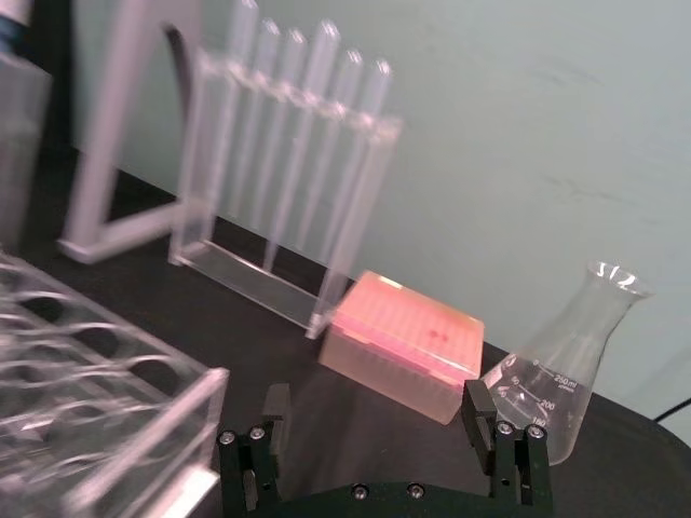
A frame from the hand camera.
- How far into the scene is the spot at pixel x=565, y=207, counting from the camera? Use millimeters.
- 650 mm.
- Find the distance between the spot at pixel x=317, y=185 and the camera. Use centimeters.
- 34.2 cm.
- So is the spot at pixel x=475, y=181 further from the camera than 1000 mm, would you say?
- No.
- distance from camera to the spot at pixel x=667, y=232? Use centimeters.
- 61.7 cm.
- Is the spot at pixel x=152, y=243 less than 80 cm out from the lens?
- Yes.
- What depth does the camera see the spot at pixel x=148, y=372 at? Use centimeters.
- 28.1 cm.
